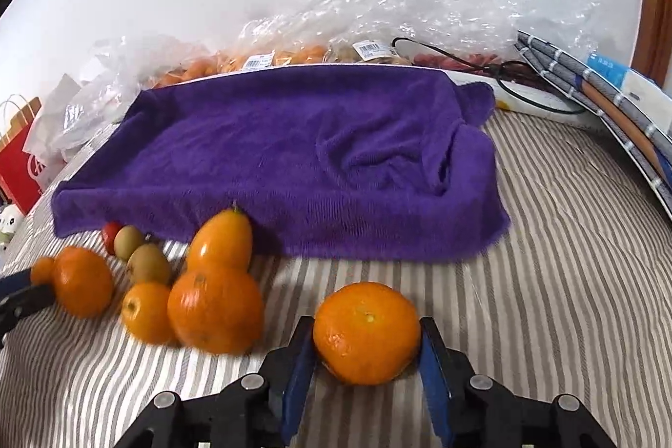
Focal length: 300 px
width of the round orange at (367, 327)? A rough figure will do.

I'd put it at 4 cm.

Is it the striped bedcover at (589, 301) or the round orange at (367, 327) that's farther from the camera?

The striped bedcover lies farther out.

